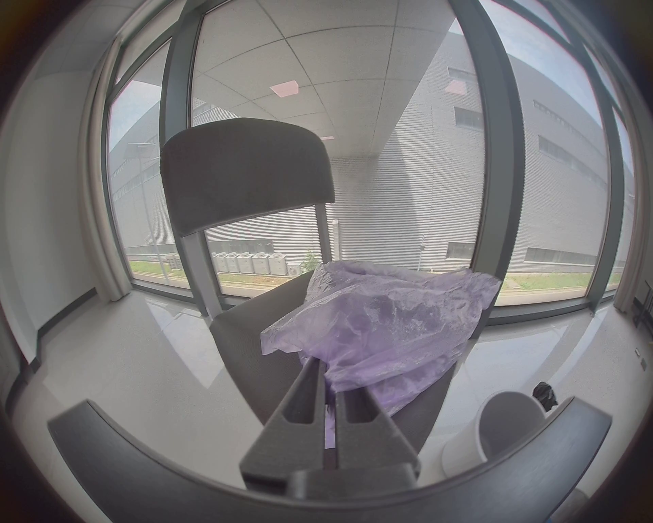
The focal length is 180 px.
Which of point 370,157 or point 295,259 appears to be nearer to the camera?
point 370,157

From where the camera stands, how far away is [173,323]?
824 millimetres

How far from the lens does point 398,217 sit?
2.182ft

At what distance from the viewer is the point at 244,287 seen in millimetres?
927

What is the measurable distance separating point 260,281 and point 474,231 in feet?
3.456

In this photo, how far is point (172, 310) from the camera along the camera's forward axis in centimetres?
93.9

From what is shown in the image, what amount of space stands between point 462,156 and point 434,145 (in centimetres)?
12.4

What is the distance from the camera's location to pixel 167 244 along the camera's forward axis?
3.169 ft

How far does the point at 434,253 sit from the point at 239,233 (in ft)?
2.971

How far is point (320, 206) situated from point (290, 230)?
0.318m

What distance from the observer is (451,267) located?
700 mm

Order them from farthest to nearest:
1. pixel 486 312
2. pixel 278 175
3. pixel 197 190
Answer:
1. pixel 486 312
2. pixel 278 175
3. pixel 197 190

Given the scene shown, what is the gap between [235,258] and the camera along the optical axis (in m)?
0.864

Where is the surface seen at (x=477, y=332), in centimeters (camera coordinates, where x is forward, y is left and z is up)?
(62.5, -70.0, -32.6)

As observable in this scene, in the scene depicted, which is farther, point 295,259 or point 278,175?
point 295,259

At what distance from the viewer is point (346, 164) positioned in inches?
24.48

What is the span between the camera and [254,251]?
826mm

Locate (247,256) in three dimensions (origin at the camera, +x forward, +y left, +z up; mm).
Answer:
(844, 401, 29)

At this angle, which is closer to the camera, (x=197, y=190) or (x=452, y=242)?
(x=197, y=190)

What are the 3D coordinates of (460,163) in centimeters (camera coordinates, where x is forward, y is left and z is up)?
(52.9, -52.4, 38.6)

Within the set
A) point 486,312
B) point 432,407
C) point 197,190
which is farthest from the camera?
point 486,312

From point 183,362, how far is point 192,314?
398 mm

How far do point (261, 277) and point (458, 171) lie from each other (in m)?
1.023
